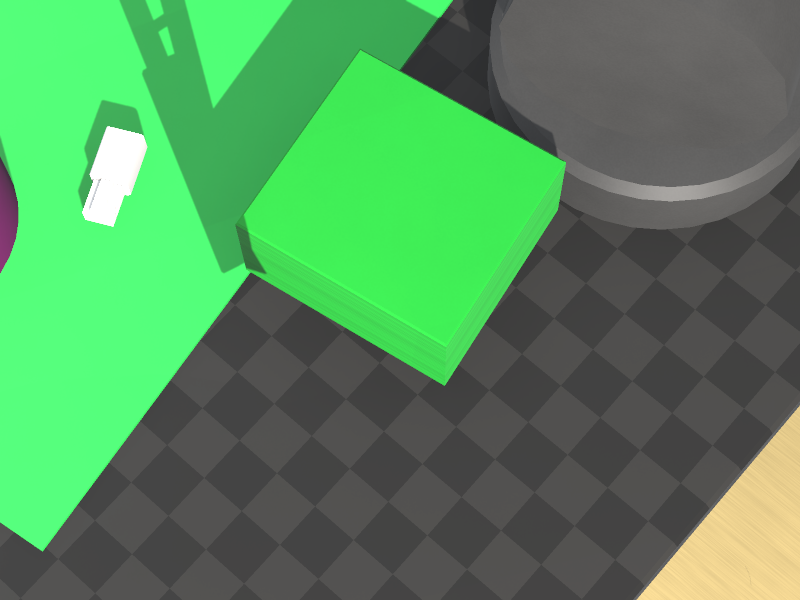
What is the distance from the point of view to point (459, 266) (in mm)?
649

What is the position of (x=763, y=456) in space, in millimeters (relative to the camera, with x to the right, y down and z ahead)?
(273, 118, 1363)

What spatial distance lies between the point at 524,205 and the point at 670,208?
62 mm

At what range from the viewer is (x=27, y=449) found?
67.4 centimetres

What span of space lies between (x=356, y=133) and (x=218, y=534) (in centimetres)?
15.6

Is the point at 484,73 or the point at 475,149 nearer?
the point at 475,149

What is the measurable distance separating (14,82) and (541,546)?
0.280 m

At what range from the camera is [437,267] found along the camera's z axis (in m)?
0.649

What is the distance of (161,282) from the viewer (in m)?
0.697

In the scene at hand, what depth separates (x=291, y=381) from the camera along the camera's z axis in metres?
0.685

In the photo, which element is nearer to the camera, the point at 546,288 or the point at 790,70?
the point at 790,70

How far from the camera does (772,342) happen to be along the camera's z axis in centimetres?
68.8

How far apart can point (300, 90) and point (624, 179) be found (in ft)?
0.457

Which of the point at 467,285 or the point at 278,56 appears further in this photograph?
the point at 278,56

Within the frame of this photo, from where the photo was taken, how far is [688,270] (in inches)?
27.50

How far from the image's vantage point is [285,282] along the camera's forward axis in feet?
2.240

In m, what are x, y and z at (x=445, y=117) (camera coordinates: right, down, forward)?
(0.017, -0.067, 0.670)

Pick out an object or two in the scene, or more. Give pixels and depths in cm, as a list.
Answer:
- box [401, 215]: 65.6 cm
